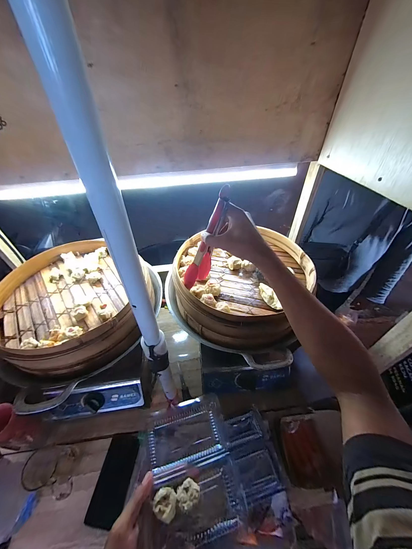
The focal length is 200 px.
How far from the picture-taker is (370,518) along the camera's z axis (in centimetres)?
19.1

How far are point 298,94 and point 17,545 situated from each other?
1.23 meters

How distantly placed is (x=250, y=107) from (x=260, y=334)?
0.56 metres

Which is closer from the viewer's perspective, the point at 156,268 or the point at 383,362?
the point at 383,362

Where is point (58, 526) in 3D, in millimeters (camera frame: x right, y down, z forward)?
(-347, 592, 462)

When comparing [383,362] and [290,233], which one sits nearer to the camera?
[383,362]

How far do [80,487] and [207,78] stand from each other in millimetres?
1036

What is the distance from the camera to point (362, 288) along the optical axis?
1128 mm

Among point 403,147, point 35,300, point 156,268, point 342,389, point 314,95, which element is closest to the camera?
point 342,389

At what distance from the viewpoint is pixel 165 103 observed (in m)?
0.46

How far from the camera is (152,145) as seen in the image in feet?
1.68

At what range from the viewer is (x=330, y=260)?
985 millimetres

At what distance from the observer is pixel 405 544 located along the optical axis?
168 mm

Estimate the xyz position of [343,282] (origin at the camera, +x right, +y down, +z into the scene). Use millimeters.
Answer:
(747, 42, 1065)

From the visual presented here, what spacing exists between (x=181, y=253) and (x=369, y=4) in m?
0.64

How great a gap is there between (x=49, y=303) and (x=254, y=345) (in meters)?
0.56

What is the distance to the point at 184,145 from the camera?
52.8cm

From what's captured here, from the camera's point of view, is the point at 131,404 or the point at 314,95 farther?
the point at 131,404

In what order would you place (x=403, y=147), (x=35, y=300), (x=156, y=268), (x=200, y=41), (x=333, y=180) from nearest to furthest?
(x=403, y=147)
(x=200, y=41)
(x=35, y=300)
(x=156, y=268)
(x=333, y=180)

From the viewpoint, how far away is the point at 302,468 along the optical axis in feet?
1.52

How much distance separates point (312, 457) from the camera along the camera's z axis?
1.552ft

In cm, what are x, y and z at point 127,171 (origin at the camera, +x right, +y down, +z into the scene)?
(-20.9, -27.6, 52.7)

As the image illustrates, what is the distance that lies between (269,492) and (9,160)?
40.80 inches
